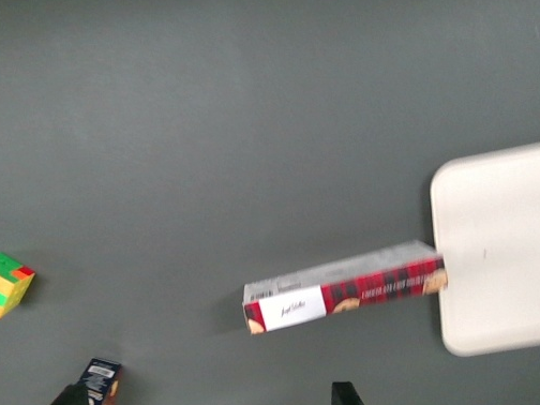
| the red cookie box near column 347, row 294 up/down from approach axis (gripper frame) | Down by 0.048 m. |
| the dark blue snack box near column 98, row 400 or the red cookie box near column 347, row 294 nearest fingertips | The red cookie box. |
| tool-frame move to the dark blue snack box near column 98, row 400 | Left by 0.161 m, down by 0.191 m and forward by 0.329 m. |
